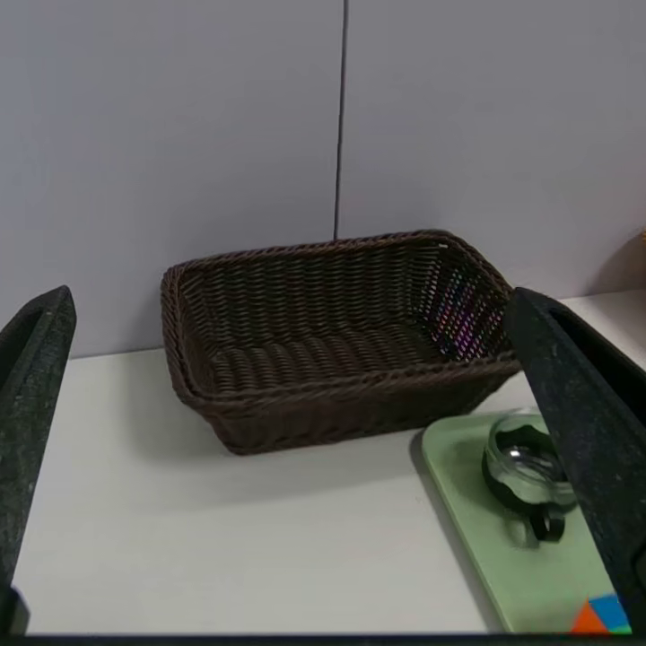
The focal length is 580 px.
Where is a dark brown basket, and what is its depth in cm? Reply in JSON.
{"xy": [337, 342], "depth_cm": 59.3}
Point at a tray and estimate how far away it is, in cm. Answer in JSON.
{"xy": [541, 580], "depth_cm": 39.4}
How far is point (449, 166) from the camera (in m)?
0.541
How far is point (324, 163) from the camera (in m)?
0.524
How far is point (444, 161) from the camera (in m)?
0.538
